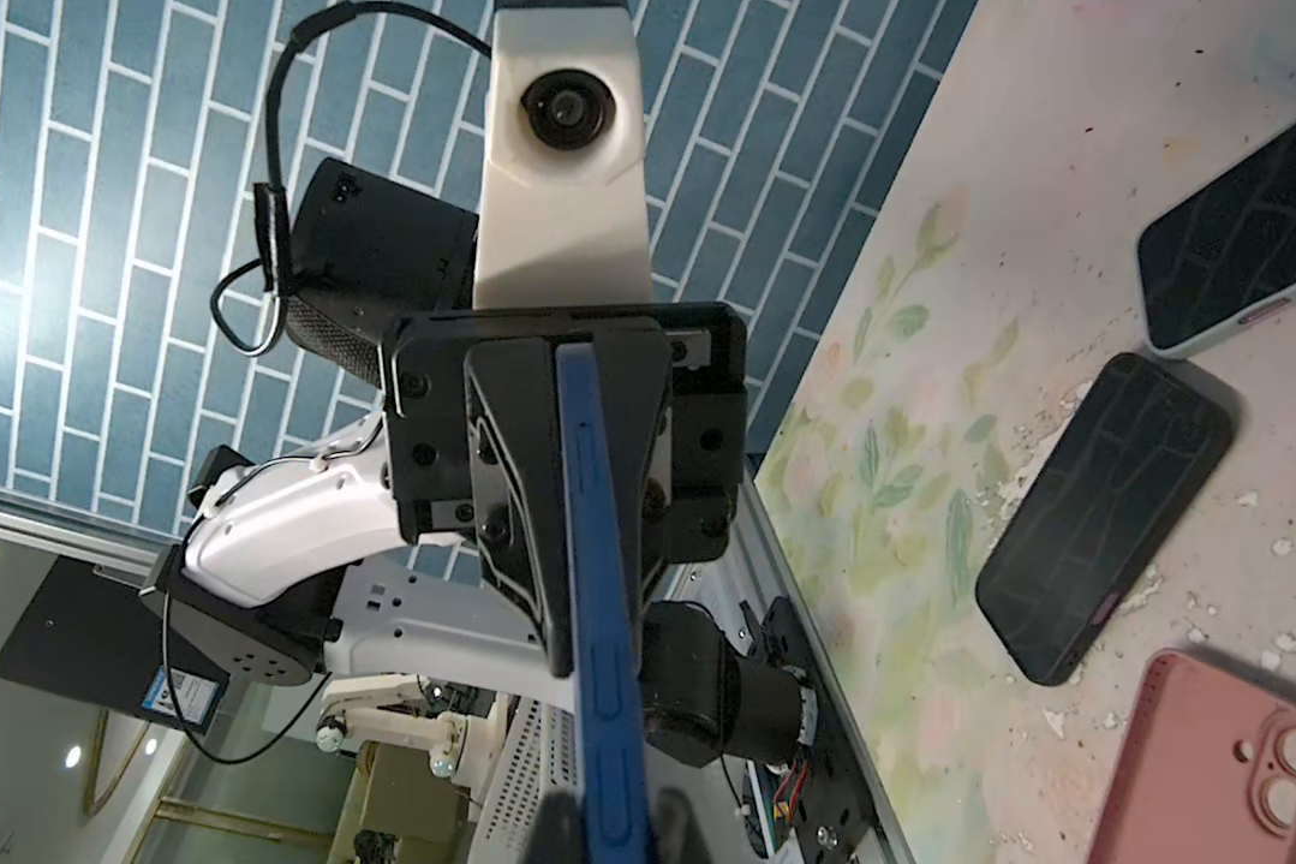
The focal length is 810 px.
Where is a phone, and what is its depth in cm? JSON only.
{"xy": [1151, 433], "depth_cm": 37.5}
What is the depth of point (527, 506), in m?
0.151
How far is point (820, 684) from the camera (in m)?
0.581
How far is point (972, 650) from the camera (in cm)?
45.9
